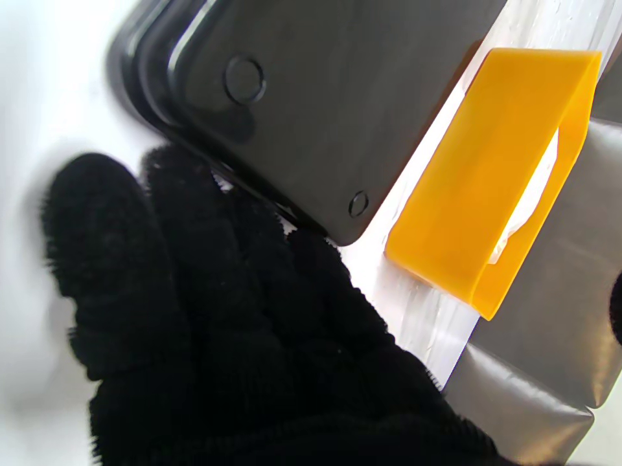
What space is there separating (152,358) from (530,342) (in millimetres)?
554

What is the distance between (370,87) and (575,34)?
0.342 meters

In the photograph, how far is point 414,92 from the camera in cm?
16.3

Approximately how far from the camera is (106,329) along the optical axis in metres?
0.077

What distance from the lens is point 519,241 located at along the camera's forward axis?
264 millimetres

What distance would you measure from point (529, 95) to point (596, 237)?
399mm

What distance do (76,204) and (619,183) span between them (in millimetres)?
626

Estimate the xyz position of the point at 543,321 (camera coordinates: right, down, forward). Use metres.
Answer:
(0.333, 0.126, 0.481)

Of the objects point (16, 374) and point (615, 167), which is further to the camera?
point (615, 167)

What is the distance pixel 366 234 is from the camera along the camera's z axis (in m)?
0.204

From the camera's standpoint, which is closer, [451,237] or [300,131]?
[300,131]

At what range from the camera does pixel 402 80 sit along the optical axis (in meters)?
0.153

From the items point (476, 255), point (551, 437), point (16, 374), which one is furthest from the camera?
point (551, 437)

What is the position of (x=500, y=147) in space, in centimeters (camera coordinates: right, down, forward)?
(10.7, -4.8, 19.2)

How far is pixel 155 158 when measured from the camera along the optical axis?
11.0cm

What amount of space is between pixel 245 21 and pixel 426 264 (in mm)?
157

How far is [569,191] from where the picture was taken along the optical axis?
50.3 centimetres

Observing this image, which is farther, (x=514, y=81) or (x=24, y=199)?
(x=514, y=81)

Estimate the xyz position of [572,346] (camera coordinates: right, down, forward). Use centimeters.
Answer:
(35.5, 15.4, 45.2)

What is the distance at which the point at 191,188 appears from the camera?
10.3 cm

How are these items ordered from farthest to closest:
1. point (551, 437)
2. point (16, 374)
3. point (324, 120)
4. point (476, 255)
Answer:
point (551, 437)
point (476, 255)
point (324, 120)
point (16, 374)

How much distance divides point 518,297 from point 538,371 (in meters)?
0.105

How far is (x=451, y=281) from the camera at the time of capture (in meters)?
0.192
